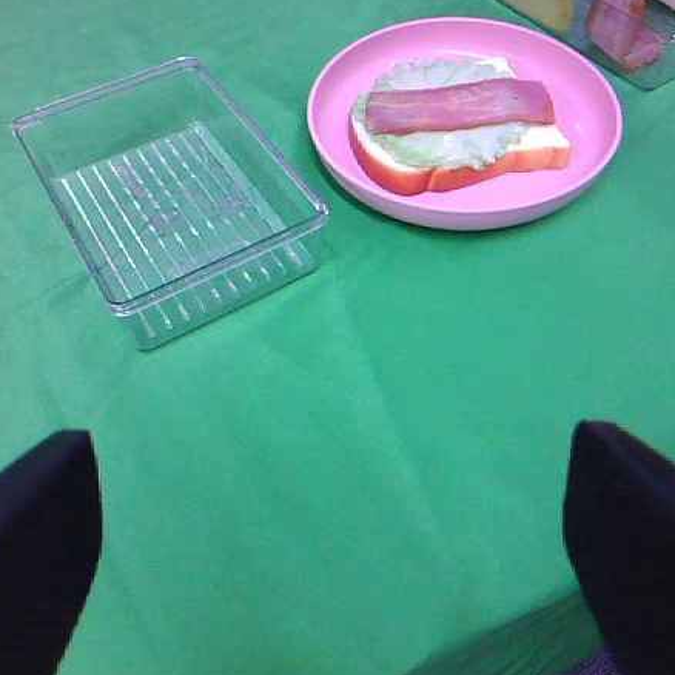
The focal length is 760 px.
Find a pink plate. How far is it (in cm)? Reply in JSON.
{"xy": [587, 108], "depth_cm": 53.4}
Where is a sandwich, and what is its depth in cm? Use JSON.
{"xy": [444, 124], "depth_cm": 51.0}
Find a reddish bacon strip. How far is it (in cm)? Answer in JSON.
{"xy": [492, 100], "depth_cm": 51.6}
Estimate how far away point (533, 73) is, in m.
0.563
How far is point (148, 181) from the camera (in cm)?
52.8
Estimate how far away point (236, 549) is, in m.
0.361
